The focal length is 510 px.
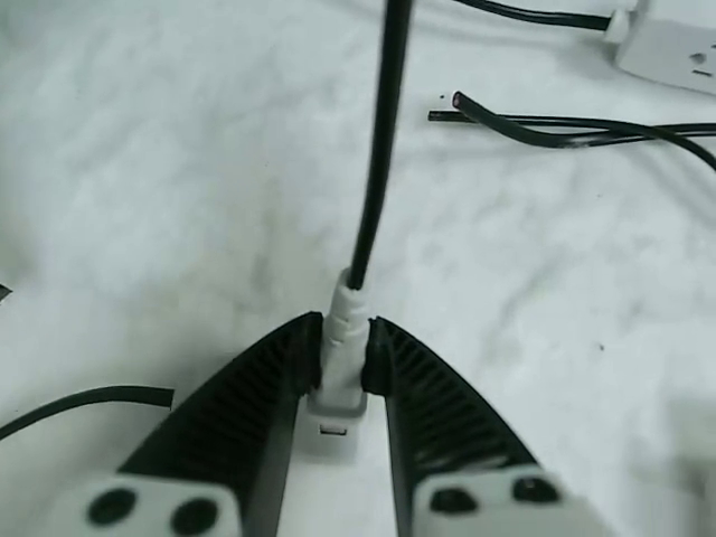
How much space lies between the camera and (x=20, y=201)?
192mm

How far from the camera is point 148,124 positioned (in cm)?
20.4

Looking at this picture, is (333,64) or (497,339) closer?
(497,339)

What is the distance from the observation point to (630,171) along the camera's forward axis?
0.584 feet

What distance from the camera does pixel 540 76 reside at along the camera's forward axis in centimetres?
19.8

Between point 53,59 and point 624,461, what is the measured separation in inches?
10.36

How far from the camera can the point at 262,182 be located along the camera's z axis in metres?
0.19

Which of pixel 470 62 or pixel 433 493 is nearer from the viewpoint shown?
pixel 433 493

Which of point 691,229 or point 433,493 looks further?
point 691,229

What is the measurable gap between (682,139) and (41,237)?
0.23 m

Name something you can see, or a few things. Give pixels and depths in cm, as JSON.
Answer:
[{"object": "small white plug", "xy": [338, 370], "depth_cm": 12.9}]

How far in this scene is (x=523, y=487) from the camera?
0.08m

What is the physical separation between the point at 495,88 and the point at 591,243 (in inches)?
2.83

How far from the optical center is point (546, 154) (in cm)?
18.4

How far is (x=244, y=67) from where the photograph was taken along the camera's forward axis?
21.5cm

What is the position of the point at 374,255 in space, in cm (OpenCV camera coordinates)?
(0.8, -0.2, 17.5)

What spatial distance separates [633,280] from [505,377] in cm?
5.3

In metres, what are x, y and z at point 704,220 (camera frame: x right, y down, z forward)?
(0.117, -0.013, 0.170)
